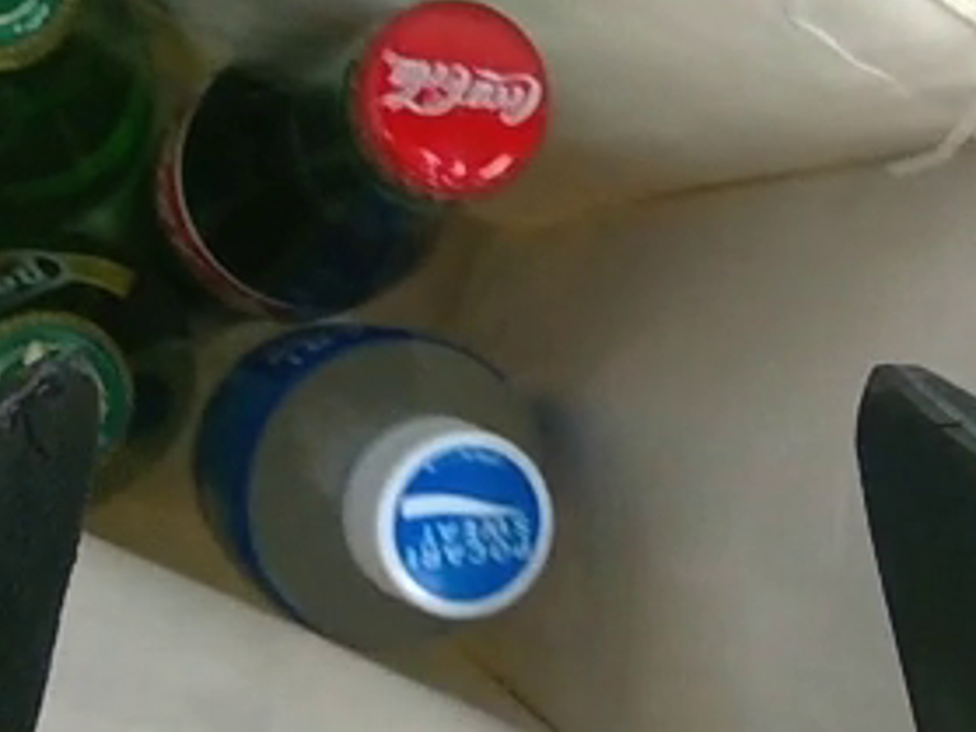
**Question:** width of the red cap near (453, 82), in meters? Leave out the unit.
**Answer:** 0.026

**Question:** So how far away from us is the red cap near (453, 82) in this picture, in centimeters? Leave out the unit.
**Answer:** 18.2

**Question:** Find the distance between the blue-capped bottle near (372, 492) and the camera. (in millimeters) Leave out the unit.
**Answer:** 217

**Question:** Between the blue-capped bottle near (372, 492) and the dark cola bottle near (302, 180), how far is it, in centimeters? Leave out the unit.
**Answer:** 5.6

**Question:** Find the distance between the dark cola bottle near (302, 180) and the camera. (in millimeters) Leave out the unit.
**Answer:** 240

